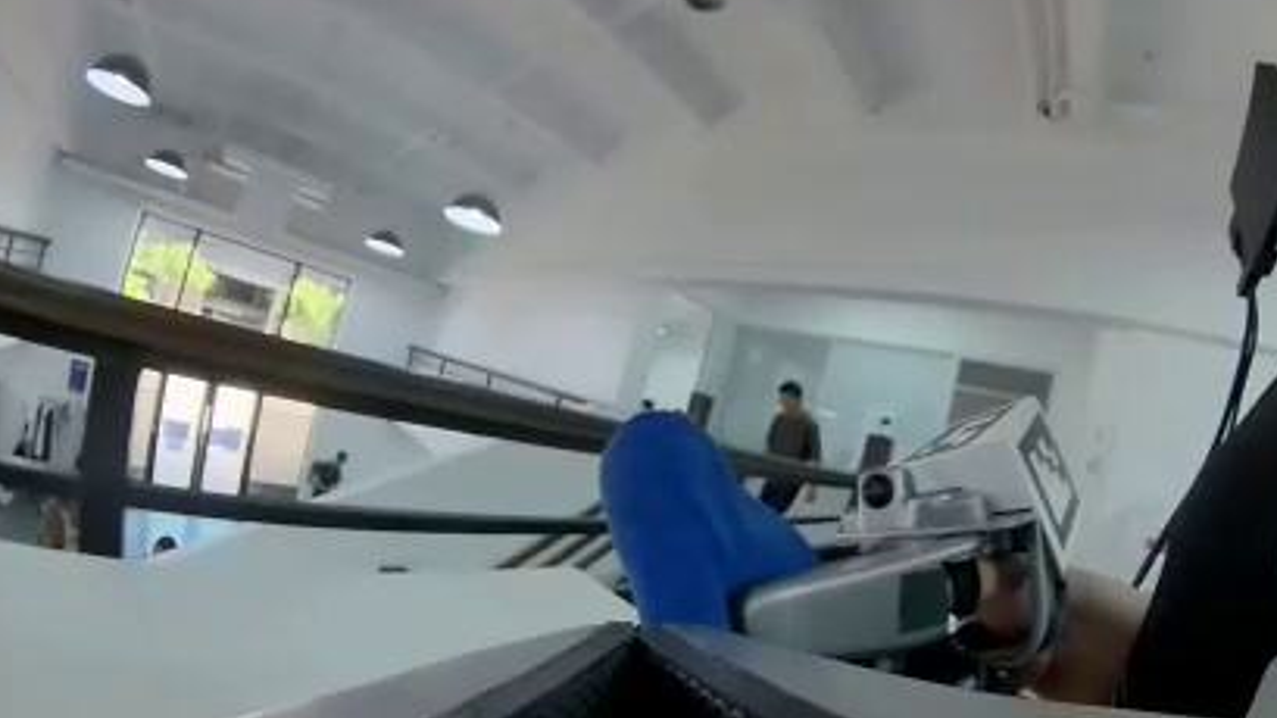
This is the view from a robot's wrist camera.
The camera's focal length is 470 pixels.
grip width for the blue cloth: 6 cm
